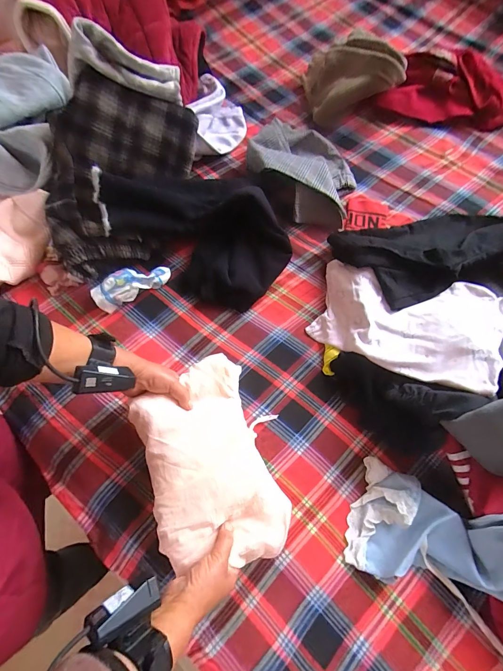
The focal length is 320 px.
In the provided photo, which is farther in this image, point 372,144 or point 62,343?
point 372,144

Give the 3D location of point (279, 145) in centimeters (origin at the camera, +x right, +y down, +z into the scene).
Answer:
(6.2, -42.9, 72.2)

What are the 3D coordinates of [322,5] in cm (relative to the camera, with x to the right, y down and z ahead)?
(21.3, -99.0, 95.7)

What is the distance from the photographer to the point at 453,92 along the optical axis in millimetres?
767

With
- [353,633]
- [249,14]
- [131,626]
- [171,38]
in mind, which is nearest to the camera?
[131,626]

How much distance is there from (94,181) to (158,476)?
0.485 meters

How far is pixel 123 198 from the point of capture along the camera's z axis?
0.580 metres

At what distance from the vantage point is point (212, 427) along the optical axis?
1.646 feet

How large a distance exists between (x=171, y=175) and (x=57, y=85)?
26.4cm

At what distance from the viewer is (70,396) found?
543 millimetres

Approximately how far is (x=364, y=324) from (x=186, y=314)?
0.330 meters

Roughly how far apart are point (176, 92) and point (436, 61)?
65.8 centimetres

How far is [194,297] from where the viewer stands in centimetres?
62.6

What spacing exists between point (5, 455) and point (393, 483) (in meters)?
0.619

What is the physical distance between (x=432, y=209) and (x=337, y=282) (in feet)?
1.018

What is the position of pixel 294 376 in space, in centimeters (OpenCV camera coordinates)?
(7.8, 7.4, 58.3)

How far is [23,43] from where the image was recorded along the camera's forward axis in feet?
2.147

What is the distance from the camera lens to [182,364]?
0.589m

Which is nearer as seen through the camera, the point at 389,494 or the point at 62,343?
the point at 62,343

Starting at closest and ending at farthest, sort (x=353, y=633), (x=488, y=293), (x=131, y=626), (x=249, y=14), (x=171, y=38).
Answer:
(x=131, y=626)
(x=353, y=633)
(x=488, y=293)
(x=171, y=38)
(x=249, y=14)

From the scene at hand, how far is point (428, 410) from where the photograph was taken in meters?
0.462

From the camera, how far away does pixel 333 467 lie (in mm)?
531

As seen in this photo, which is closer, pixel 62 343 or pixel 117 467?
pixel 62 343
